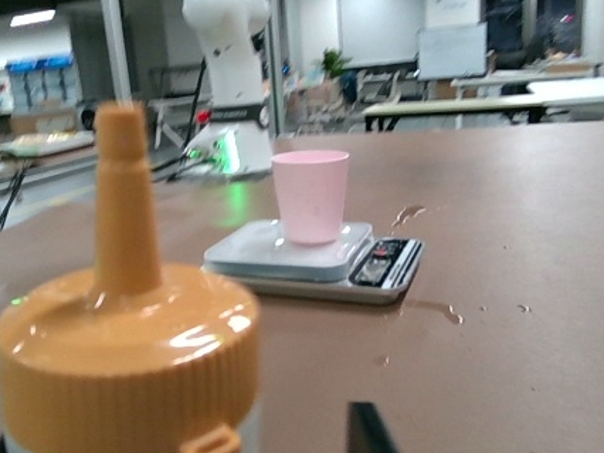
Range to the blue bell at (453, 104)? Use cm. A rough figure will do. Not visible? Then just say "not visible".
not visible
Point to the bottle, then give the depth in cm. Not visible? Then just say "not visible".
(126, 371), 9 cm
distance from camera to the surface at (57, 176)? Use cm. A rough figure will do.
170
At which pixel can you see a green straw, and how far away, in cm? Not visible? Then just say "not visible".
not visible
